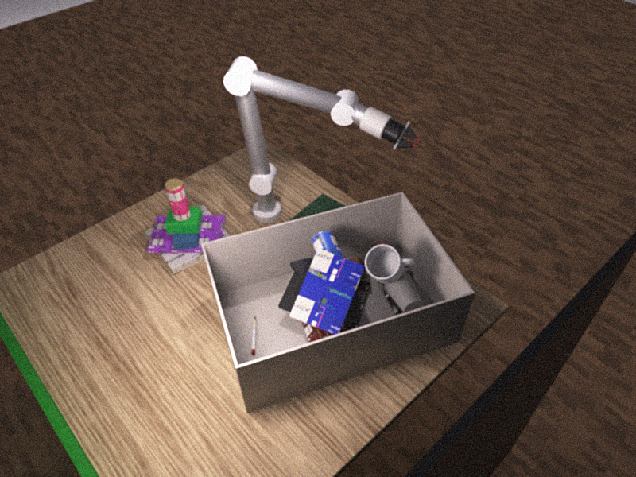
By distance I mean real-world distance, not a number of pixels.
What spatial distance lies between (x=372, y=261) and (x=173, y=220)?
0.64 metres

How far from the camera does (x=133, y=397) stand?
1.34 m

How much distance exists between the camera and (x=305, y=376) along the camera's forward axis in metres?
1.28

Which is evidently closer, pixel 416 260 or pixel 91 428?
pixel 91 428

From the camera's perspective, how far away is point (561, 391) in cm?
211.4

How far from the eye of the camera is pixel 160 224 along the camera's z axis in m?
1.72

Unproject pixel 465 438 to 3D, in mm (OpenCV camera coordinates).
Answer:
(244, 331, 868)

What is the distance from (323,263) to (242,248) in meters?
0.25

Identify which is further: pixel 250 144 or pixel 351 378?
pixel 250 144

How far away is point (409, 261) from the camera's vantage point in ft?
4.36

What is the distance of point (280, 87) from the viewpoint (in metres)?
1.45

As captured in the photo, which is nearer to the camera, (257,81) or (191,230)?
(257,81)

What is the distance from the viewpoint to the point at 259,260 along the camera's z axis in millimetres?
1527

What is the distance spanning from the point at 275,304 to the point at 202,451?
454 mm

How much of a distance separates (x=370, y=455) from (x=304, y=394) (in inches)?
30.16

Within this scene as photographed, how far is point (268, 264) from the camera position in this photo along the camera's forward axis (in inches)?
61.12

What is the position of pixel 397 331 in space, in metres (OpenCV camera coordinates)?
(0.194, 0.229, 1.284)

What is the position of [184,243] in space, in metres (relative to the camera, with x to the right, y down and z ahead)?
(-0.415, 0.016, 1.624)

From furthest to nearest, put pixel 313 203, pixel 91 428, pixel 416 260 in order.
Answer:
pixel 313 203 > pixel 416 260 > pixel 91 428

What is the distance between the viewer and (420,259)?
5.035 ft

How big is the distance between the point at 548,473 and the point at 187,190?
1661mm

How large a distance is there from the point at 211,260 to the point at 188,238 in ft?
0.70

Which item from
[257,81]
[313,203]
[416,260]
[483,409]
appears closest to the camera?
[483,409]
